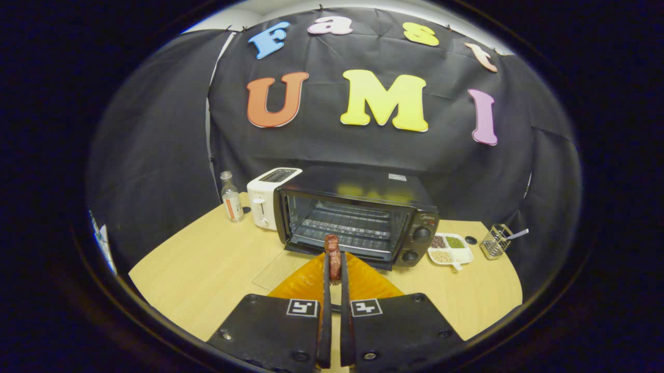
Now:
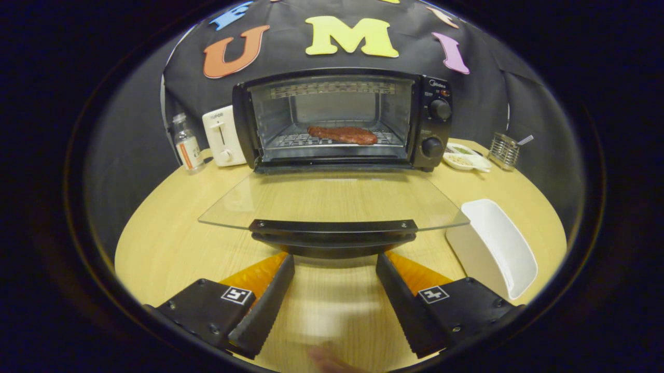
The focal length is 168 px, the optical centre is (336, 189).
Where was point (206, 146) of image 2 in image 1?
[245, 188]
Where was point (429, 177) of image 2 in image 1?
[405, 272]
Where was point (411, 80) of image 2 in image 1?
[407, 212]
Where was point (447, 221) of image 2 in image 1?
hidden
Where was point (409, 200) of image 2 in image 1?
hidden
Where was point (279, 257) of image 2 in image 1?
hidden
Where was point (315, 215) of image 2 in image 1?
hidden
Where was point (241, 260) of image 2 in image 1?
hidden
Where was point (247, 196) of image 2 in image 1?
[277, 263]
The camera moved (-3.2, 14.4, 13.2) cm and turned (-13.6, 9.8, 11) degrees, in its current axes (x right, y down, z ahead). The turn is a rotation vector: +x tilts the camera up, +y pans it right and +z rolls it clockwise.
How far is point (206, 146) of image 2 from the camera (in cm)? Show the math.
Same point in image 1: (245, 188)
Lens distortion: too large to triangulate
Depth: about 54.5 cm
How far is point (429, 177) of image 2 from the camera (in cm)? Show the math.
Same point in image 1: (405, 272)
Lens distortion: too large to triangulate
Depth: about 28.0 cm
